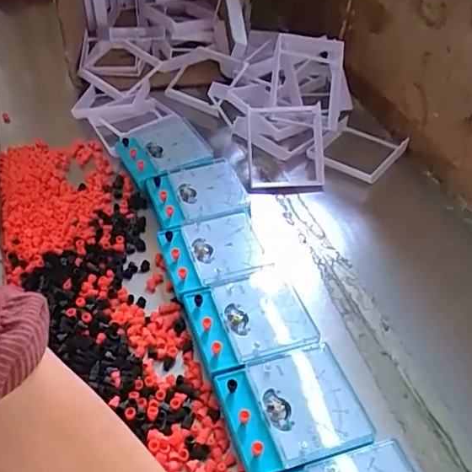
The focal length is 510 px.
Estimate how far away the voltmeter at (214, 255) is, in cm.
59.6
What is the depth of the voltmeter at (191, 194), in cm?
67.3
